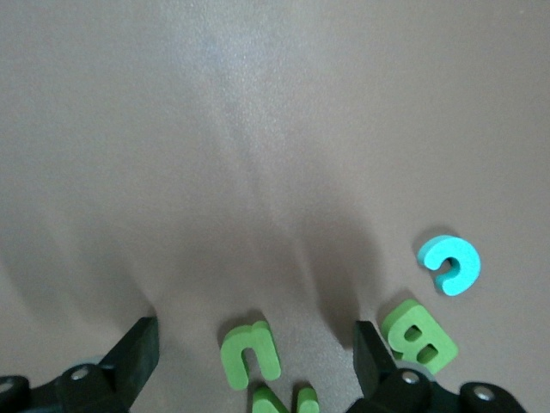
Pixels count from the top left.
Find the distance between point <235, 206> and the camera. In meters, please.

0.142 m.

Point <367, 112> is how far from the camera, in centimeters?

14.2 cm.

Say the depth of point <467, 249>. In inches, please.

5.6 in.

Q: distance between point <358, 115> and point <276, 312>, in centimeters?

9.3 cm.

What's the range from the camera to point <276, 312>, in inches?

5.8 in.

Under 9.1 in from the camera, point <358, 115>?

Yes.

